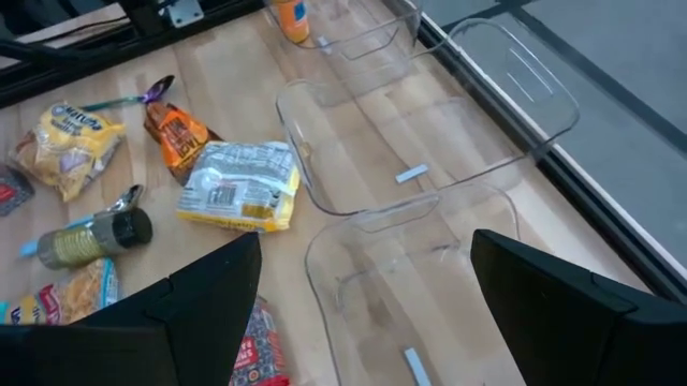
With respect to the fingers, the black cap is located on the left.
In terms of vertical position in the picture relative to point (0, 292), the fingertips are further up.
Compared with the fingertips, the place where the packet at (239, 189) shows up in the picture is higher.
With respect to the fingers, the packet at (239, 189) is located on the left.
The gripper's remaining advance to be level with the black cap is 9.7 in.
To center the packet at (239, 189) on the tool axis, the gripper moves 4.8 in to the left and 3.0 in down.
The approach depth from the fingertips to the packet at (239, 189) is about 10.3 in.
